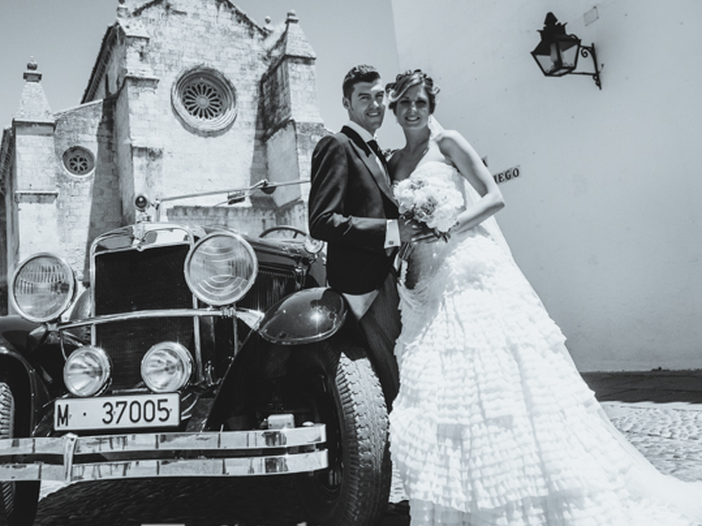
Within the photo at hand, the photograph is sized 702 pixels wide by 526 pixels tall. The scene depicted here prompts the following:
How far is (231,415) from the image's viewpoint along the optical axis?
2675 millimetres

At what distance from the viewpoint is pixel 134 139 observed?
18602 millimetres

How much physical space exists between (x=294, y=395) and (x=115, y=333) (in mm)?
982

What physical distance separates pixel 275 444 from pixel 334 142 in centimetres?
120

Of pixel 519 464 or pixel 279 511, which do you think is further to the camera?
pixel 279 511

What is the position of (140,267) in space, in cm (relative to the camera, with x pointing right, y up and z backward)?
(-108, -2, -318)

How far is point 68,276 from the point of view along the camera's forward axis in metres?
3.00

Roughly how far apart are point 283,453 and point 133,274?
1.41 m

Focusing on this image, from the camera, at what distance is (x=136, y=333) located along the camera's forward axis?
3.04 metres

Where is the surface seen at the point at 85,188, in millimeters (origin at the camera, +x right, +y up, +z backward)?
(-8574, 2425, -19765)

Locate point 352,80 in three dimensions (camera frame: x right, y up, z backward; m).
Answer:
(0.00, 0.79, -2.75)

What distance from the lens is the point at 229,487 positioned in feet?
12.2

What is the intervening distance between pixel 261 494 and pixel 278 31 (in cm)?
2183

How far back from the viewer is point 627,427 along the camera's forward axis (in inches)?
182

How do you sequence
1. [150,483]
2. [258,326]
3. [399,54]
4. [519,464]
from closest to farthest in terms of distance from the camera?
[519,464]
[258,326]
[150,483]
[399,54]

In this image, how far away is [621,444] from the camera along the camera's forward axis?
8.18 feet

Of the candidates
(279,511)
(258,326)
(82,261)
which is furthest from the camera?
(82,261)

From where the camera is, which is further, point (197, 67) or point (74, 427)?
point (197, 67)

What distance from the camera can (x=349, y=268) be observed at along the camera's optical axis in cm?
262

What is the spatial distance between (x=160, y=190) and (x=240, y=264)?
17.3m

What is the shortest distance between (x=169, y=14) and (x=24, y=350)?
2066 centimetres

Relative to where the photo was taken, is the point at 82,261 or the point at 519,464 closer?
the point at 519,464

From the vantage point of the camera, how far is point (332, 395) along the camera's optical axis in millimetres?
2545
